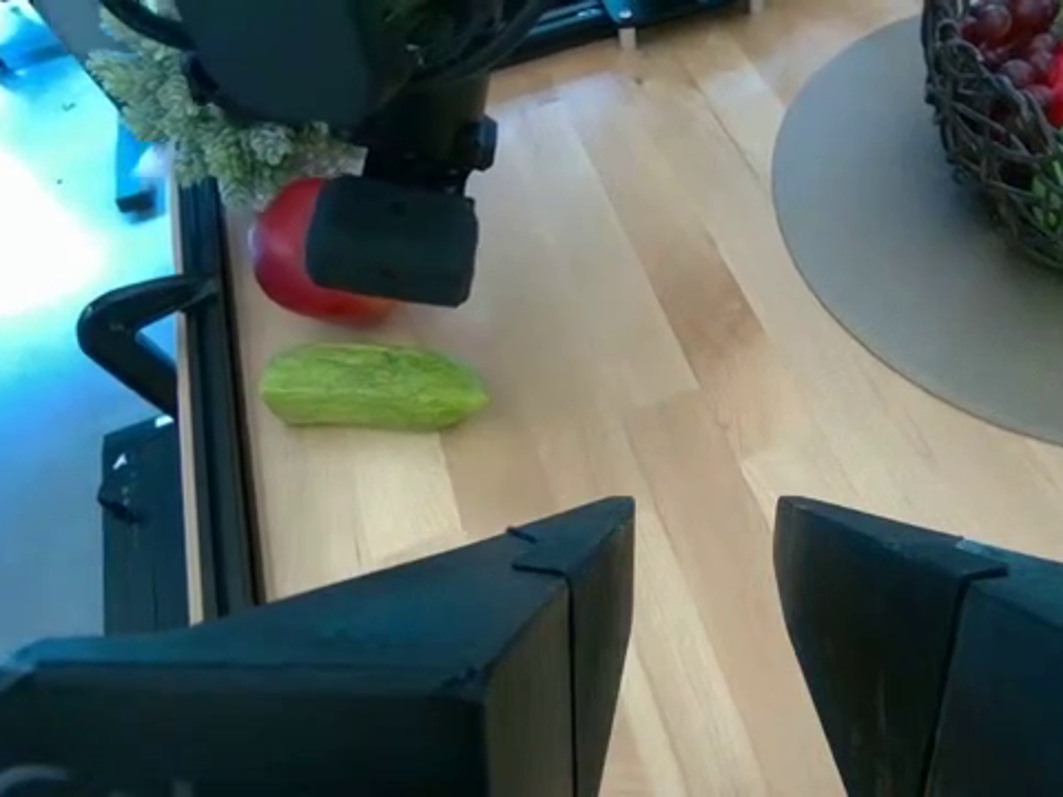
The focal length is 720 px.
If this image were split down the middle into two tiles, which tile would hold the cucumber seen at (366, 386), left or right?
left
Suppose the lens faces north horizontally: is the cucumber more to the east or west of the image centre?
west
